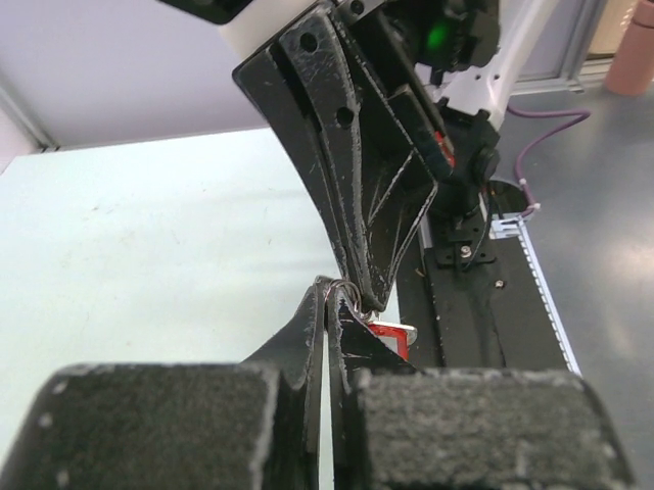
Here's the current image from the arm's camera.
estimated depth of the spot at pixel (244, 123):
80.7 cm.
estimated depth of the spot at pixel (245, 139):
72.0 cm.
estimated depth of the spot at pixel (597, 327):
40.9 cm.
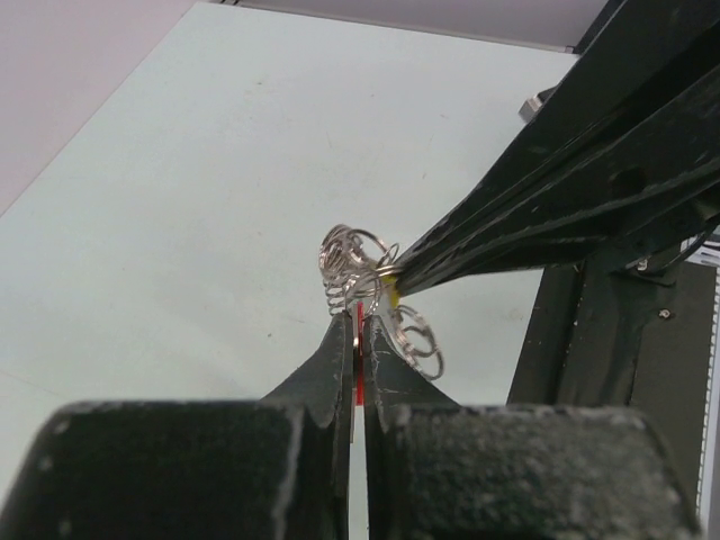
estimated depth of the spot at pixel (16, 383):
48.2 cm.
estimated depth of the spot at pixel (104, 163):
63.7 cm.
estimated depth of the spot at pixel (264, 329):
47.6 cm.
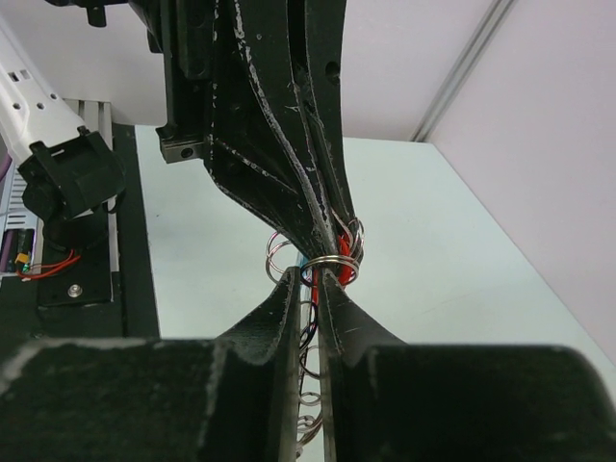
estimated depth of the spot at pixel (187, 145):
17.7 cm.
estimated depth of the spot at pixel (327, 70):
15.1 cm.
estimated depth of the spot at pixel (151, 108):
69.0 cm.
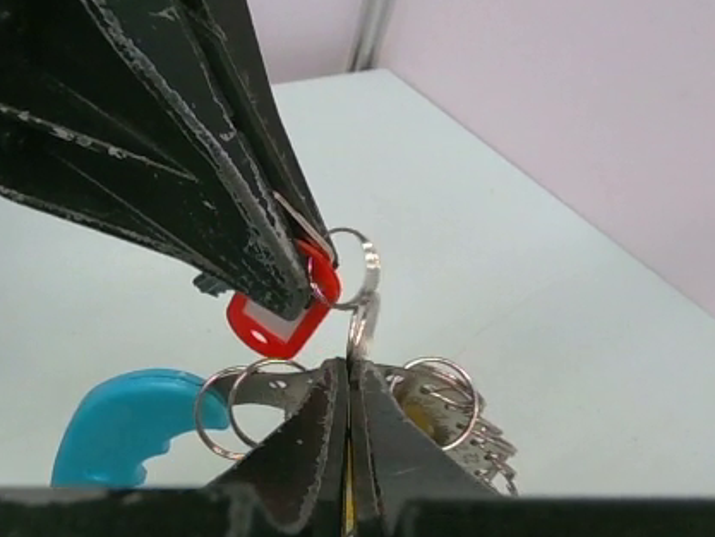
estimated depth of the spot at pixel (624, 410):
57.7 cm.
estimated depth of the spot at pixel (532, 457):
51.1 cm.
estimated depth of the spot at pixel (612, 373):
60.8 cm.
